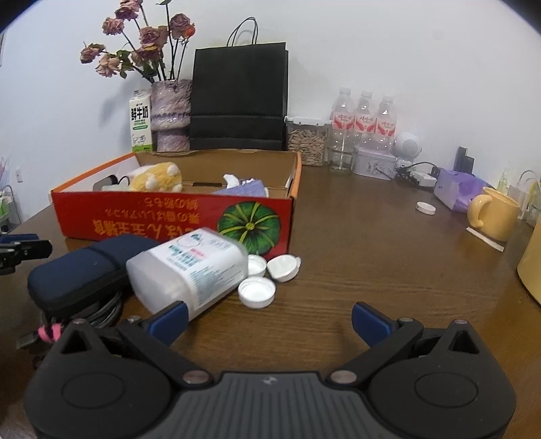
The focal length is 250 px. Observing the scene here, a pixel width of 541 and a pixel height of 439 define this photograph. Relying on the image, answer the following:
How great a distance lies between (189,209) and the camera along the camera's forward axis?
22.9 cm

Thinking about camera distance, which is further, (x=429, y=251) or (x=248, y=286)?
(x=429, y=251)

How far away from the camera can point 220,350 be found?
0.163 metres

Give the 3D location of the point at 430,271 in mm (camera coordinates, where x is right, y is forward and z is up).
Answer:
(186, 251, -32)

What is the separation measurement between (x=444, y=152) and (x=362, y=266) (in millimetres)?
667

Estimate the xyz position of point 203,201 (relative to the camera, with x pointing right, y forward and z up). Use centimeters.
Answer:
(-6.2, 22.3, 3.8)

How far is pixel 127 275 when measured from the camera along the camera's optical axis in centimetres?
18.3

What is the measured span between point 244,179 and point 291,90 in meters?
0.390

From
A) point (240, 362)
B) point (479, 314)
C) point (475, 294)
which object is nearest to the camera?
point (240, 362)

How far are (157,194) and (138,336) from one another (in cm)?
18.2

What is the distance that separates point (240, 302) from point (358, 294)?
0.349 feet

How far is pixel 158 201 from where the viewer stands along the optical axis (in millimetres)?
227

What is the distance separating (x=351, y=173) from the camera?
594 millimetres

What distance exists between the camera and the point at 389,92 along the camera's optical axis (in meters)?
0.576

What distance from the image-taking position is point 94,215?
0.247 metres

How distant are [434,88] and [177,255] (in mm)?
818

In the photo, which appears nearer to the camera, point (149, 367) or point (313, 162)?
point (149, 367)

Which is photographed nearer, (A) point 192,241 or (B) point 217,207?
(A) point 192,241

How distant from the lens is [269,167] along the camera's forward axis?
0.424 meters

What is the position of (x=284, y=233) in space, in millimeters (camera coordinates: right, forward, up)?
(12, 232, 10)

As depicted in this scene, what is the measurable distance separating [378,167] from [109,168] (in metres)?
0.594

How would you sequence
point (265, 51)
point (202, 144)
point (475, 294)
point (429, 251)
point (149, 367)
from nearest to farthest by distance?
point (149, 367), point (475, 294), point (429, 251), point (265, 51), point (202, 144)

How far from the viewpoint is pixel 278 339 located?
175mm
